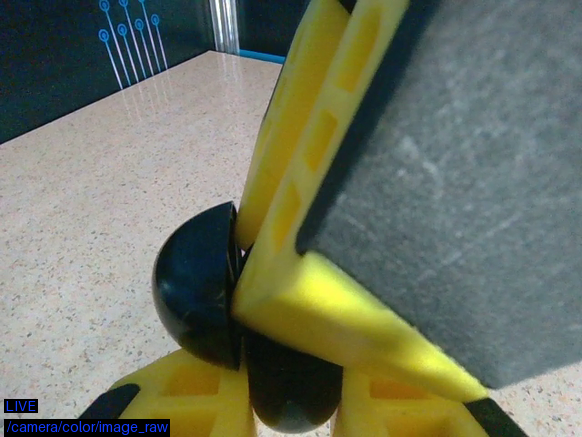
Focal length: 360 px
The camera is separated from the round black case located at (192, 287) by 6.2 cm.
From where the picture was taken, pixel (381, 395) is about 6.2 cm away.
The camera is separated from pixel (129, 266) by 31.6 cm.
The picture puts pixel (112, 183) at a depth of 40.9 cm.
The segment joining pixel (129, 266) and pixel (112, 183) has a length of 14.0 cm.
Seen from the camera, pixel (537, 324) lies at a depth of 4.1 cm.
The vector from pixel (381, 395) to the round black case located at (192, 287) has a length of 3.8 cm.
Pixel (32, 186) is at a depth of 40.5 cm.
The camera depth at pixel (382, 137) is 2.9 cm.
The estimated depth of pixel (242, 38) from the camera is 77.6 cm.
